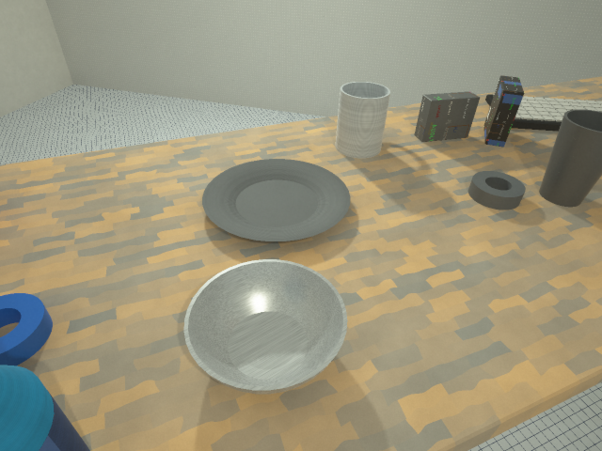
Q: How much distance lies between pixel (63, 407) and the box at (446, 116), point to point? Measure in metres.
A: Best guess: 0.597 m.
Q: In the actual world, pixel (530, 20) is how far from the bowl at (265, 326)? Measure in metres.
A: ~2.752 m
Q: What's the distance to the mug at (361, 118) from the camera position? Measure in metres.
A: Somewhere near 0.546 m.
Q: Is distance camera to the bowl at (265, 326) smaller than 0.26 m?
A: No.
